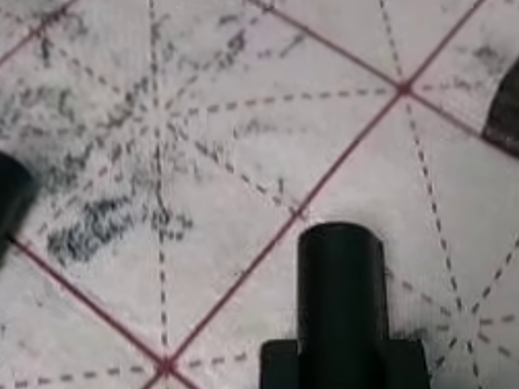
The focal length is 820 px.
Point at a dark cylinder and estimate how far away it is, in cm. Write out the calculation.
Location: (342, 263)
Opposite edges: (298, 324), (387, 324)
Size in the image = 387 - 298 = 89 px
Physical size ≈ 1.8 cm
Depth = focal length * physical size / size in the image = 820 * 1.8 / 89 = 16.6 cm
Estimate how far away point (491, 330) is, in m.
0.190
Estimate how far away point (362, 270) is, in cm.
17.0
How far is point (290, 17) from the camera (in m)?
0.248
